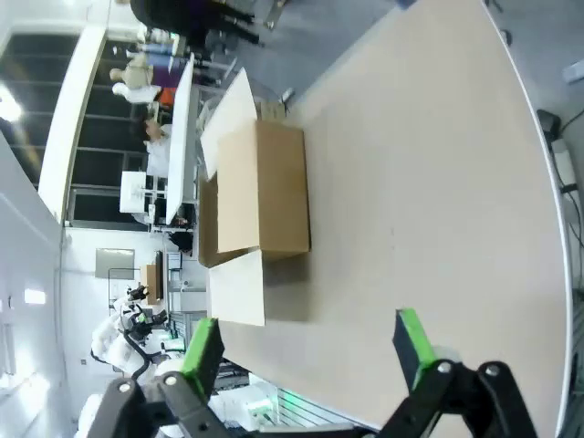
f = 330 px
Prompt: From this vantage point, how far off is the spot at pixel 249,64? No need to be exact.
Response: ~3.4 m.

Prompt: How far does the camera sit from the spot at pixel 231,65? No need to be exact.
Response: ~4.0 m.

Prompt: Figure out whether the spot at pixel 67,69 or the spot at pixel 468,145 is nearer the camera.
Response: The spot at pixel 468,145.

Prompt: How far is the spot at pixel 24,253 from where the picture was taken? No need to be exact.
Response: ~2.9 m.

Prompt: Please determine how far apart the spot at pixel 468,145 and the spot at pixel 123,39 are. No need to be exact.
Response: ~7.3 m.

